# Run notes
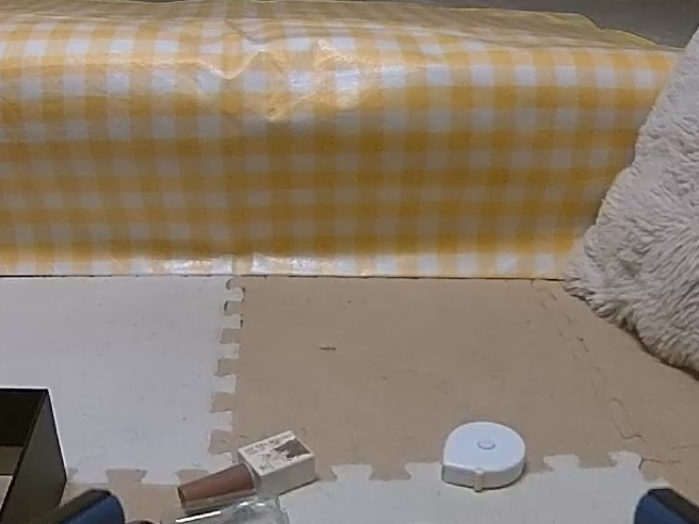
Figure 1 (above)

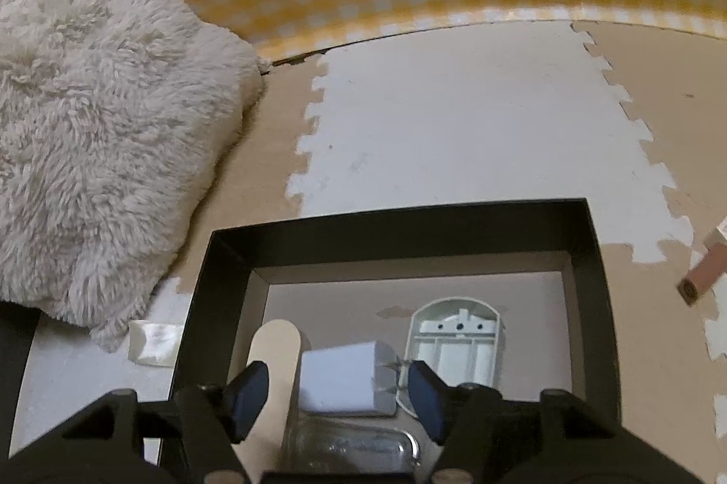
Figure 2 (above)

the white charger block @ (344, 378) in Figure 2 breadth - 3.7 cm
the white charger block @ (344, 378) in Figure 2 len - 5.3 cm
